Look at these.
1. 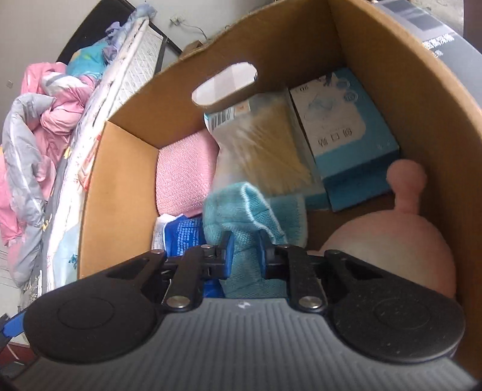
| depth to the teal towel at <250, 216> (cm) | 12.9 |
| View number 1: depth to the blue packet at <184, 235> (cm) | 19.3 |
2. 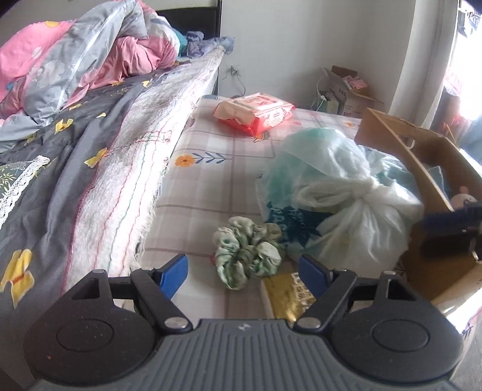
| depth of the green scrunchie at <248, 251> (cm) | 24.2 |
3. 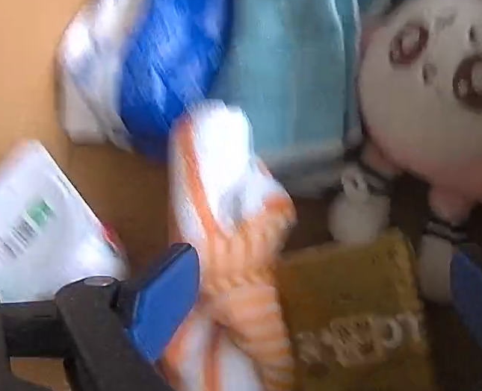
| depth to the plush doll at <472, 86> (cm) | 19.3 |
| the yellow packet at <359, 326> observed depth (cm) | 21.6 |
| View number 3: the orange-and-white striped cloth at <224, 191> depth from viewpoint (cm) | 23.9 |
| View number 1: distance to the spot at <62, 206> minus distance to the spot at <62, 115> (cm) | -31.8 |
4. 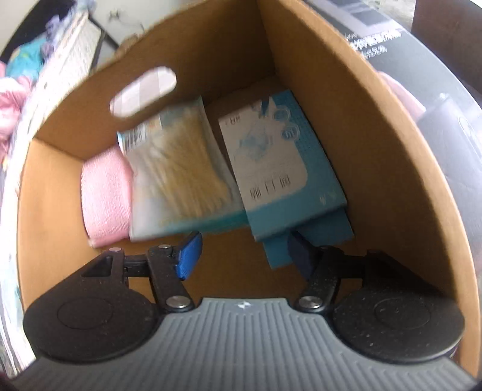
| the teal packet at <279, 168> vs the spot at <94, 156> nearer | teal packet at <279, 168> |
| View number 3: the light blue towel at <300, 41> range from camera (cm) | 26.1 |
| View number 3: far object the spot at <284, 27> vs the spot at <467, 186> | spot at <284, 27> |
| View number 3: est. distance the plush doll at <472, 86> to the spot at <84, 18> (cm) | 22.7 |
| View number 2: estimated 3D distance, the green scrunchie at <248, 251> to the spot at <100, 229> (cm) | 16.0 |
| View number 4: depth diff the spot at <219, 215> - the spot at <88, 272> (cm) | 10.8 |
